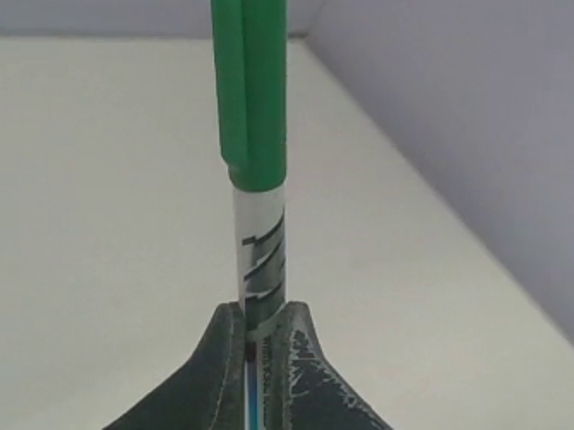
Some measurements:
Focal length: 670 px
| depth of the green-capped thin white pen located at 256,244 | 0.130 m |
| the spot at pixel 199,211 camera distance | 0.546 m |
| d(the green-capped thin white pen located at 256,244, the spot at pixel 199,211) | 0.421 m |
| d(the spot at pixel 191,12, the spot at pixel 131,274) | 0.372 m |
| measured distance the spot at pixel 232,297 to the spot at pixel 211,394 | 0.407 m |
